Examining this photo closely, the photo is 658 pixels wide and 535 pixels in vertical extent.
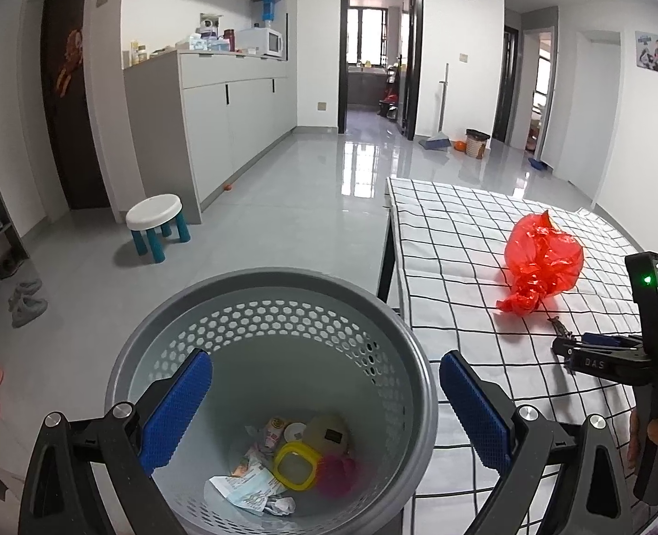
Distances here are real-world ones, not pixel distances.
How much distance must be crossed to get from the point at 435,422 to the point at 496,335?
133 mm

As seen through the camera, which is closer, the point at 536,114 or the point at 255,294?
the point at 255,294

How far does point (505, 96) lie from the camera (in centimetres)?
330.7

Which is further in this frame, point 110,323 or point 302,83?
point 302,83

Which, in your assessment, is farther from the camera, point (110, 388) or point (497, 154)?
point (497, 154)

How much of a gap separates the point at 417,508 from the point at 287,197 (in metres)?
1.54

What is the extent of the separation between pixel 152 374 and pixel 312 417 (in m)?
0.26

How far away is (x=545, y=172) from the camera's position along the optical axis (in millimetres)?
2648

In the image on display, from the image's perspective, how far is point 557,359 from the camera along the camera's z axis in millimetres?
219

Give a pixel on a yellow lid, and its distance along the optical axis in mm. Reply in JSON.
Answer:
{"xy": [294, 464], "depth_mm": 321}

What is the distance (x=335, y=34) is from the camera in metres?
2.19

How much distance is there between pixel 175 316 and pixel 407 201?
0.41 m

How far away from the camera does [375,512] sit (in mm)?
118

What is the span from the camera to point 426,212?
0.45 metres

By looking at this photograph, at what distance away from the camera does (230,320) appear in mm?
300

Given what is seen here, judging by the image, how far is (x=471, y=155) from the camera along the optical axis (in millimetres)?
2528

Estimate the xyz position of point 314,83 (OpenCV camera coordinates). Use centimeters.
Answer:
(-14.8, -195.1, 256.2)

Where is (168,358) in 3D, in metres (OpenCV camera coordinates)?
(-0.164, 0.093, 0.248)

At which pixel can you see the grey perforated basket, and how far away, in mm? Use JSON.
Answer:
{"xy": [275, 287], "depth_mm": 293}
